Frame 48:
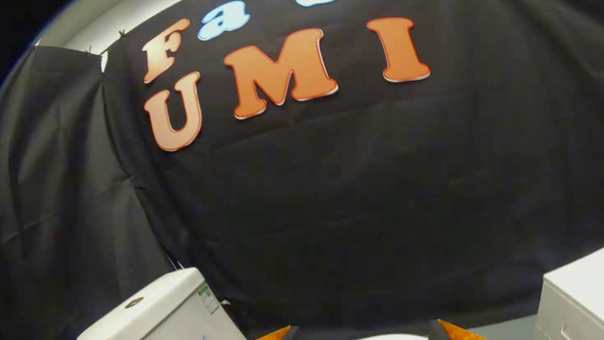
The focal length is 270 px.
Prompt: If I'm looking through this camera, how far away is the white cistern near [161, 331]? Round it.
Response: About 37 cm

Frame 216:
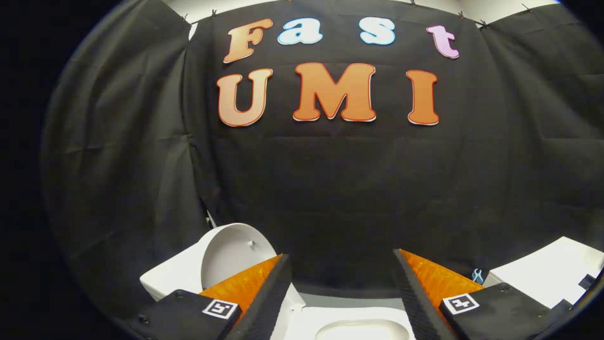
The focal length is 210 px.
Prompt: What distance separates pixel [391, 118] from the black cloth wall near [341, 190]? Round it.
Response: About 47 cm

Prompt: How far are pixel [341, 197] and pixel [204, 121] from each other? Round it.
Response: About 96 cm

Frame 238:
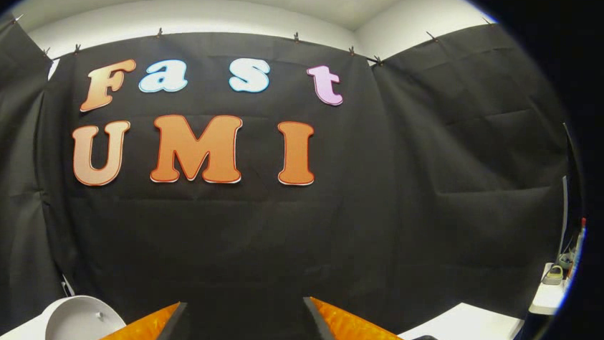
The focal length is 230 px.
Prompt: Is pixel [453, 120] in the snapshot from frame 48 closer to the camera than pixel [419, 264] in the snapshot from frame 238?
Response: Yes

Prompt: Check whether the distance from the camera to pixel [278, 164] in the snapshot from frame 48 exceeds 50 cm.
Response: Yes

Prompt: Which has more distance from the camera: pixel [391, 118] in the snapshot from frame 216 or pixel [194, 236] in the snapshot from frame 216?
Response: Pixel [194, 236] in the snapshot from frame 216

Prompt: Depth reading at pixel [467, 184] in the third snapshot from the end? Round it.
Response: About 87 cm

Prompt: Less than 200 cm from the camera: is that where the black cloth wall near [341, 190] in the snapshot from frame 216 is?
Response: Yes

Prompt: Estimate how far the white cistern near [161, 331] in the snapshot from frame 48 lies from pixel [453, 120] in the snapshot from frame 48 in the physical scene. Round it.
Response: About 111 cm

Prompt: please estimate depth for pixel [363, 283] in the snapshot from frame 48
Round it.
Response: About 103 cm

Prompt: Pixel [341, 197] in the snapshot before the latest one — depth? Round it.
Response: About 101 cm

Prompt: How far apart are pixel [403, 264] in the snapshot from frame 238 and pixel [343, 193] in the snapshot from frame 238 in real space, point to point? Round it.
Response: About 57 cm

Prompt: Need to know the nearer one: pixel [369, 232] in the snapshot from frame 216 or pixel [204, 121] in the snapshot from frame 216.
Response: Pixel [369, 232] in the snapshot from frame 216

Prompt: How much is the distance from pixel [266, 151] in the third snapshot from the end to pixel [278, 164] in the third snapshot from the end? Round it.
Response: About 7 cm

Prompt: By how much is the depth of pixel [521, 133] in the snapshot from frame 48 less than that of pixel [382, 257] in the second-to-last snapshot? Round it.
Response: 23 cm

